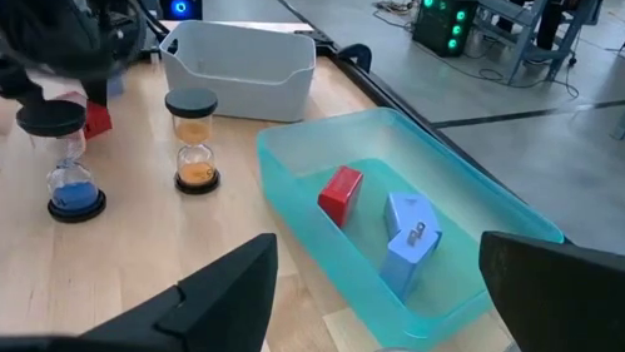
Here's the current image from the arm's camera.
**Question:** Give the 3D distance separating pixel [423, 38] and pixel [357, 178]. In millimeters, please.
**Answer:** 3525 mm

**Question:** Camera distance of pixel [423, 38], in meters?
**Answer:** 3.568 m

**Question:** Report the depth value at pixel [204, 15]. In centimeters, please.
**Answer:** 350.0 cm

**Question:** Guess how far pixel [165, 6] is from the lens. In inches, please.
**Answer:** 95.3 in

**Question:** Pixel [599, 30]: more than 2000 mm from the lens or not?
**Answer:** yep

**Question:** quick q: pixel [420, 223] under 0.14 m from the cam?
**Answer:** nope

